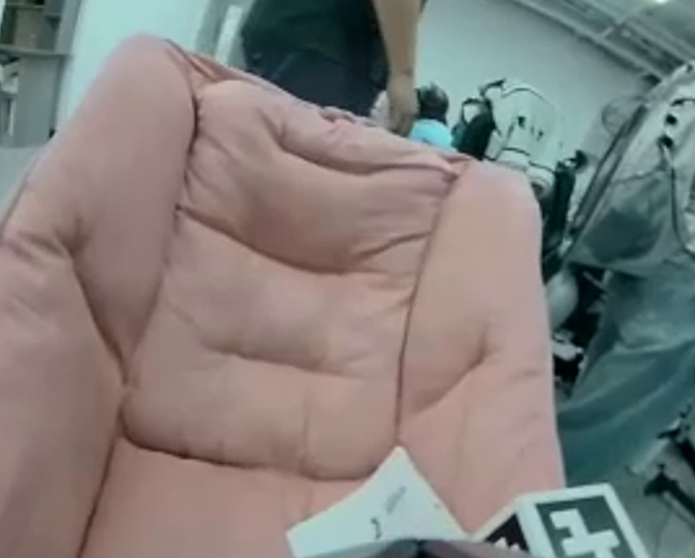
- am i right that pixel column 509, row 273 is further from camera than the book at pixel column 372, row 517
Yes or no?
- yes
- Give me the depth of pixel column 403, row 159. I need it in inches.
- 21.1 inches
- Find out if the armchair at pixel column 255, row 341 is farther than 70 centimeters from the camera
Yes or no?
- no
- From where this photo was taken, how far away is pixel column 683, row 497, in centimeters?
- 118.7 centimeters
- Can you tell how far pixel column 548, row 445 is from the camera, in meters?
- 0.374 meters
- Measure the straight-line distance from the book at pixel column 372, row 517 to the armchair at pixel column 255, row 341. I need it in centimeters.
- 26.3 centimeters
